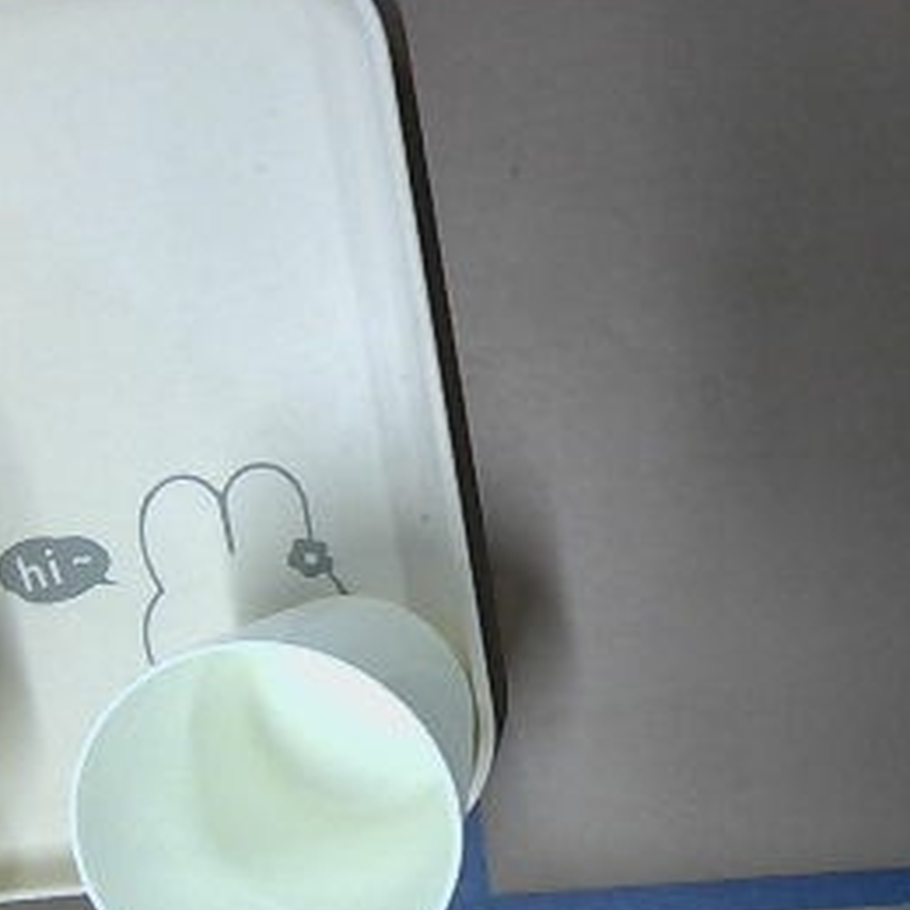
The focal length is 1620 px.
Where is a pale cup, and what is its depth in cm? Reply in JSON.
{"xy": [278, 820], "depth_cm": 38.0}
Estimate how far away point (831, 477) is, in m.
0.377
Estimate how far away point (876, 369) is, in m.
0.370
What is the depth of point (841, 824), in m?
0.396
